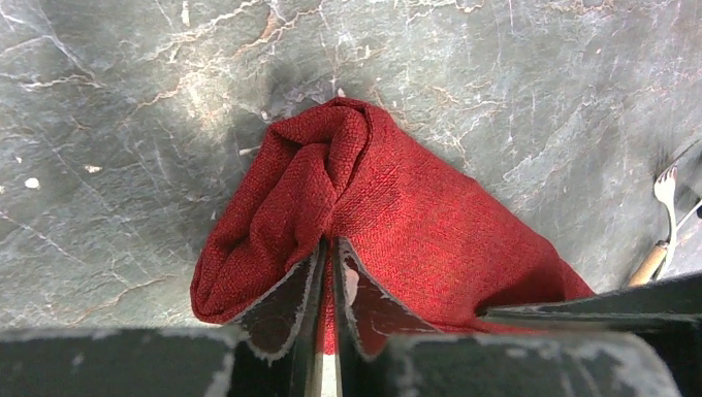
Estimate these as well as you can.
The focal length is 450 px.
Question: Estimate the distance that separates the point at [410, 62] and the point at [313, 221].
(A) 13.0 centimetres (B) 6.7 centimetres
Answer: B

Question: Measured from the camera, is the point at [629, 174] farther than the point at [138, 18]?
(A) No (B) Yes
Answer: B

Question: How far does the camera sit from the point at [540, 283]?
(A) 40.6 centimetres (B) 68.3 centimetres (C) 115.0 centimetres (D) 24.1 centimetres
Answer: D

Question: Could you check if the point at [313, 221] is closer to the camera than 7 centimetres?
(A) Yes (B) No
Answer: B

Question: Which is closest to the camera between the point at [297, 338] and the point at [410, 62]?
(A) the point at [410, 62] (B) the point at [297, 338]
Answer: B

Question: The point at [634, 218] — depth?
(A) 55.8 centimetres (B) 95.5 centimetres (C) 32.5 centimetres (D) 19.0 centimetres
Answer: C

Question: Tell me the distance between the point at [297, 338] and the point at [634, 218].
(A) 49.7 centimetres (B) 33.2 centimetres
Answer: B

